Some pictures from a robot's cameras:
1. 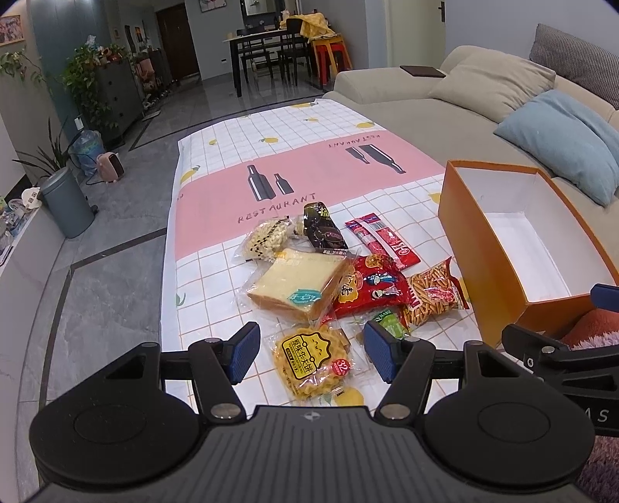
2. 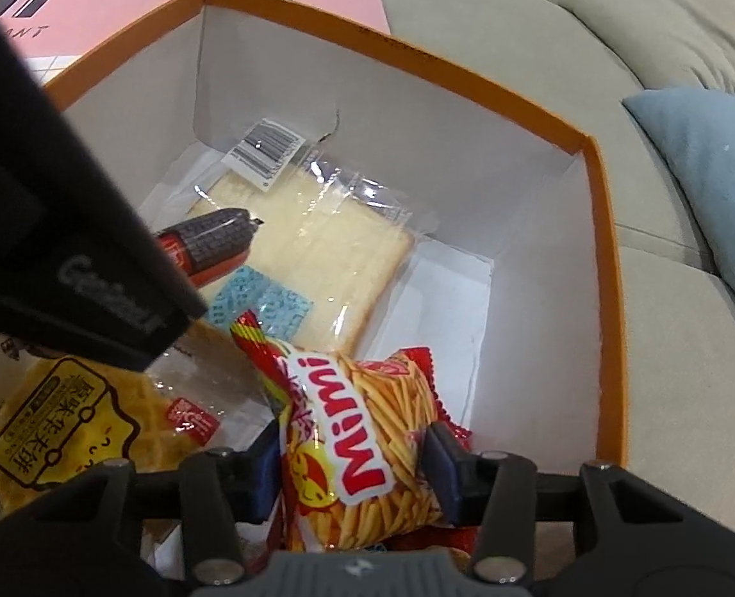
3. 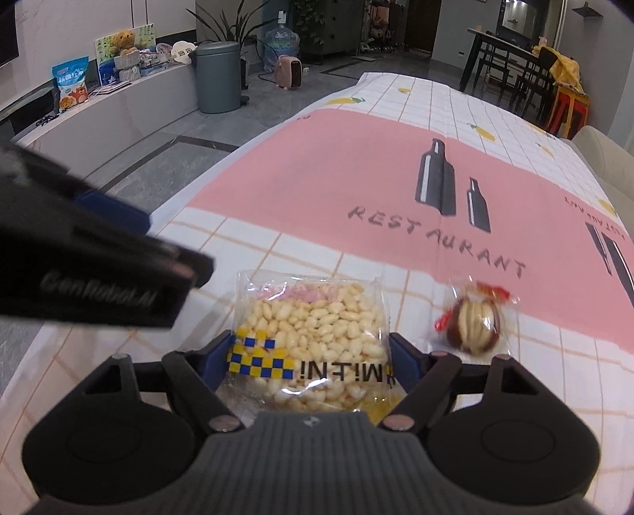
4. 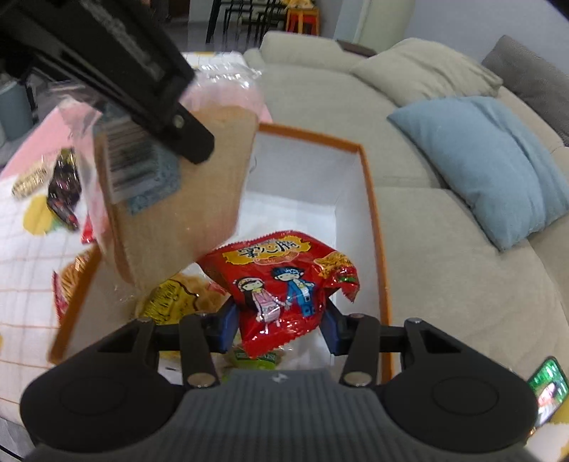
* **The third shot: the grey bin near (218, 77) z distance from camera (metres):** 1.232
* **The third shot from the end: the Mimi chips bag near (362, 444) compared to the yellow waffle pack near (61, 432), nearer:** Mimi chips bag
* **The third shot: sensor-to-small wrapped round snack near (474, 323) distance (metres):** 0.142
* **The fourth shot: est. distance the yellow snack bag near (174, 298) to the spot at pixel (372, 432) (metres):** 0.220
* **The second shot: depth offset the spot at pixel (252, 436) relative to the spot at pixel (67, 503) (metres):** 0.131
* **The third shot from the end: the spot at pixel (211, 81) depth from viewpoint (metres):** 0.238
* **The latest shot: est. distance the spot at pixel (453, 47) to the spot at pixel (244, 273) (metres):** 1.442
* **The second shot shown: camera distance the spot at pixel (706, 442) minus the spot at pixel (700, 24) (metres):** -0.298
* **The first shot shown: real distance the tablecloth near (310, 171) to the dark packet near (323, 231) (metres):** 0.261
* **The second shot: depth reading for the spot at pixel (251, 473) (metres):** 0.092
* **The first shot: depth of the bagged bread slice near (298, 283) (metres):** 0.372
